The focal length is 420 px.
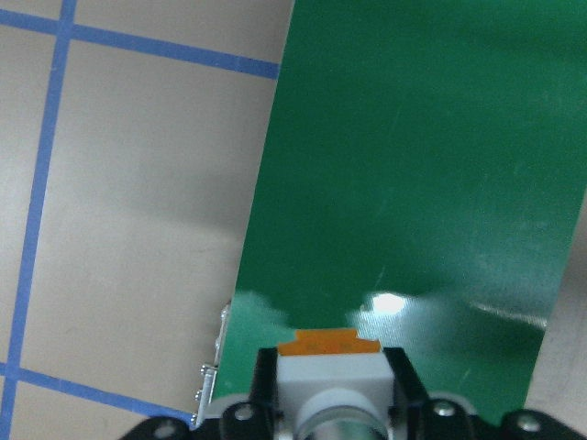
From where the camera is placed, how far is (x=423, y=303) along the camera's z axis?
205mm

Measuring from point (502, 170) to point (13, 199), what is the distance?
0.307m

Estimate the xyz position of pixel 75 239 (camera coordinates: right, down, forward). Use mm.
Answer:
(-153, 15, 291)

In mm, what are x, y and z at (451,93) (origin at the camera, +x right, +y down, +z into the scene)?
(71, -57, 195)

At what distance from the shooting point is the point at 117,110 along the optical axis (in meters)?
0.281

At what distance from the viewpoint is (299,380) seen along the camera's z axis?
0.131 meters

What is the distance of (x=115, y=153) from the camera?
0.283 metres

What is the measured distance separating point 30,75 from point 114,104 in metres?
0.061

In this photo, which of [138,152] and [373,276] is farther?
[138,152]

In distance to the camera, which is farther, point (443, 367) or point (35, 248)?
point (35, 248)

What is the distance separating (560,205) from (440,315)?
2.95 inches

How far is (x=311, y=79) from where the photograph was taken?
199mm

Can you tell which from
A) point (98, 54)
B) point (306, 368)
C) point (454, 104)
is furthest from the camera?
point (98, 54)

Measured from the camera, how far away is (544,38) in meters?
0.190

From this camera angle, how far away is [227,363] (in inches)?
8.43

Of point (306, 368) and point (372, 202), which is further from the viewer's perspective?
point (372, 202)

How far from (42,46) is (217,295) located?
0.203m

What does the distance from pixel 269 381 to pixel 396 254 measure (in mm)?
98

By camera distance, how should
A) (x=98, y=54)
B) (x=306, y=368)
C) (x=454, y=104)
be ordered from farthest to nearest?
(x=98, y=54) > (x=454, y=104) > (x=306, y=368)

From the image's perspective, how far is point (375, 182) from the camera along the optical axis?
202mm

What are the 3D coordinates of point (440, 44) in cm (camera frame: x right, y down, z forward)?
(6.5, -7.9, 19.4)

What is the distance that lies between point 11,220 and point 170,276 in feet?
0.389

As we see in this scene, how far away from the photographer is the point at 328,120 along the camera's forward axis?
0.657 ft
